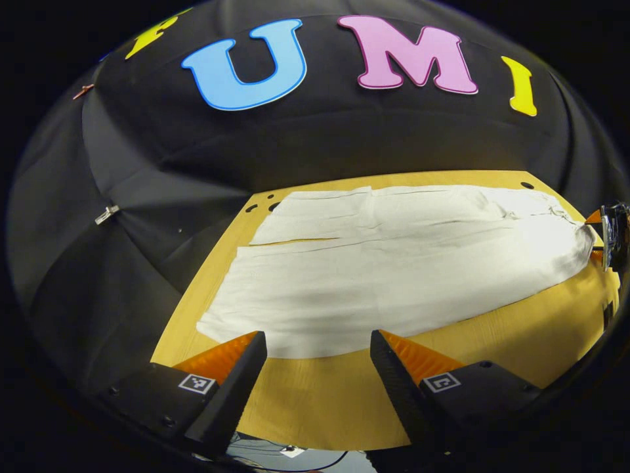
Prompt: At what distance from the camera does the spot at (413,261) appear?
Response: 301 mm

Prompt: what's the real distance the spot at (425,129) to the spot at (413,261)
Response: 400 mm

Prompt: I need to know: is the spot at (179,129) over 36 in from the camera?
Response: no

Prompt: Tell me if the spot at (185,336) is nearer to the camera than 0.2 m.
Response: no

